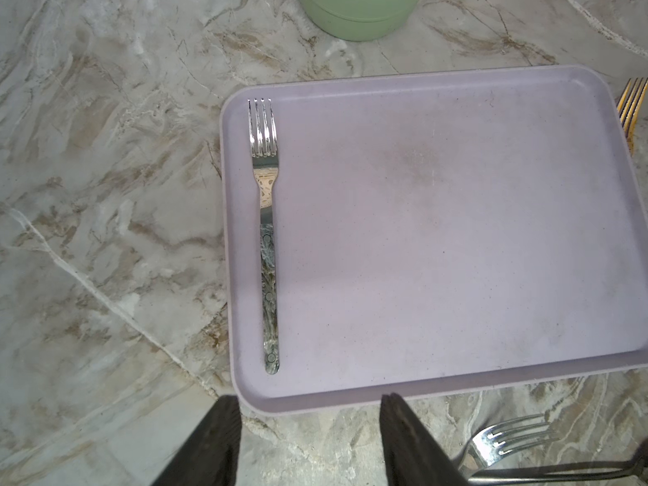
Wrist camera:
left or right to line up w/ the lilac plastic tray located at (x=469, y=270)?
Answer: Right
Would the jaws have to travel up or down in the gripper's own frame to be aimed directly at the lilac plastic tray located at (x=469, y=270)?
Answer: Down
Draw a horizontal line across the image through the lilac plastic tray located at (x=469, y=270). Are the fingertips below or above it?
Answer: Below
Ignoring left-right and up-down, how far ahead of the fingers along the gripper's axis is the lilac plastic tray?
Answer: 15.2 cm
